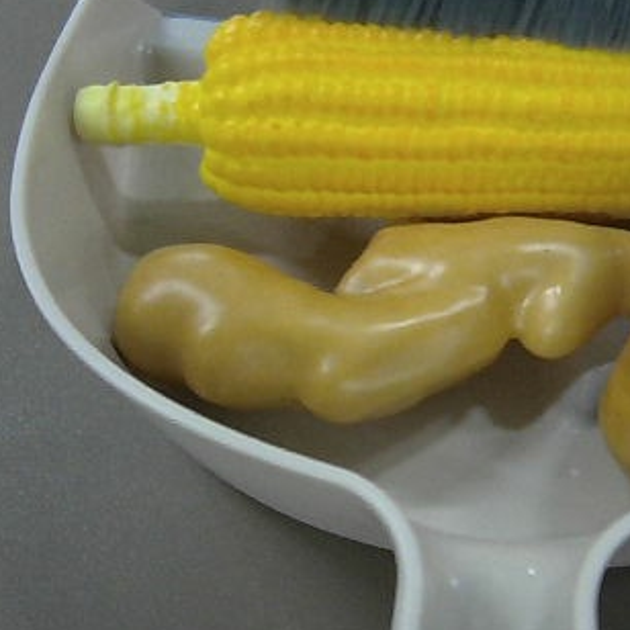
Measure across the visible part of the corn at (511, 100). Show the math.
Real size ≈ 3.8 cm
Edges: (500, 210), (518, 39)
Size in the image = √((518 − 500)² + (210 − 39)²) = 172 px
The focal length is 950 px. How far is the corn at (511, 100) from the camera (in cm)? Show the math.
Distance from the camera = focal length × real size ÷ size in the image = 950 × 3.8 ÷ 172 = 21.0 cm
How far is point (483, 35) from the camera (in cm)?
21.6
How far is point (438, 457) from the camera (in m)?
0.225
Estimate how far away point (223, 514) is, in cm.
22.0
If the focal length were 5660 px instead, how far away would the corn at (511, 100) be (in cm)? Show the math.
Distance from the camera = focal length × real size ÷ size in the image = 5660 × 3.8 ÷ 172 = 125.0 cm
